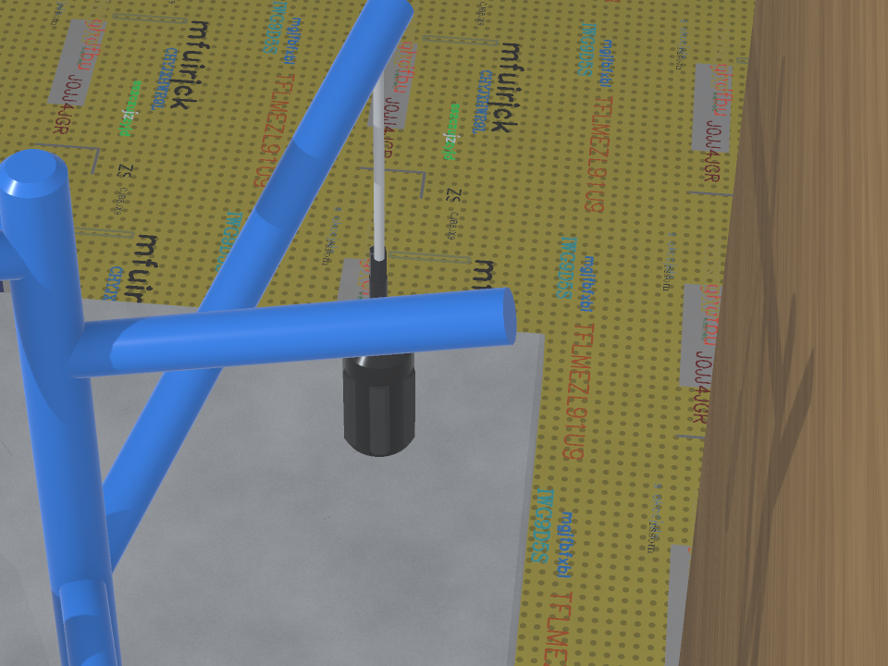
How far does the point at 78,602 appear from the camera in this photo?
0.611 metres

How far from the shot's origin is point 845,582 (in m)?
0.480

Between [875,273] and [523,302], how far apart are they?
195.7 centimetres

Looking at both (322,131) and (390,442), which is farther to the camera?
(390,442)

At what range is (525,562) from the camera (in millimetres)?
2224

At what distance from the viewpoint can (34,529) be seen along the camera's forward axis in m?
1.055

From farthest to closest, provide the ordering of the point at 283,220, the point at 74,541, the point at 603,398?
1. the point at 603,398
2. the point at 283,220
3. the point at 74,541

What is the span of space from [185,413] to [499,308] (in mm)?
118

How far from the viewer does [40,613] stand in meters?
1.027

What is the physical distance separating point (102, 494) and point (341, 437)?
48.5 cm

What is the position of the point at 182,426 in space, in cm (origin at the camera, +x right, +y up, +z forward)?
(-5.9, -2.1, 63.9)

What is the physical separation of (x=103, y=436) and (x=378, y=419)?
331 mm

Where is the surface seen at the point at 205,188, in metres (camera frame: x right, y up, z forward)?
(-0.211, 0.128, 2.521)

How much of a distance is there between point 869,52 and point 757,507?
0.264 meters

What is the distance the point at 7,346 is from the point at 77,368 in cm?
56.0

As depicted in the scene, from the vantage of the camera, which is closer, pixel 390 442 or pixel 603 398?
pixel 390 442

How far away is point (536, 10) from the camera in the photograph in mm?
2700

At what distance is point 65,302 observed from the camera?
1.831 ft

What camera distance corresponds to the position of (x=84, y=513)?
0.602 m

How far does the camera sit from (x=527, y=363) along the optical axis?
3.668 feet

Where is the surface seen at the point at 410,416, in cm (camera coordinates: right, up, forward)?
(-0.9, -2.3, 78.3)

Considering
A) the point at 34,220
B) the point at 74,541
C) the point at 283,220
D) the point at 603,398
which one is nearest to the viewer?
the point at 34,220
